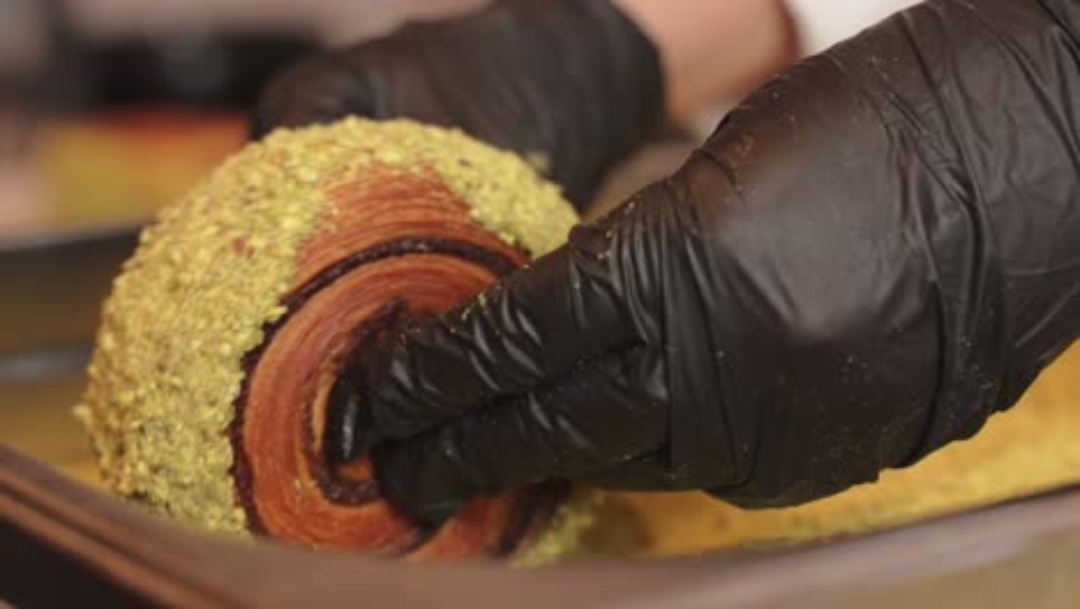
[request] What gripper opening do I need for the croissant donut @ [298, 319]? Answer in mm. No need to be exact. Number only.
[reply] 99
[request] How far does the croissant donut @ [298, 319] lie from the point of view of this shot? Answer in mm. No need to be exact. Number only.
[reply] 466
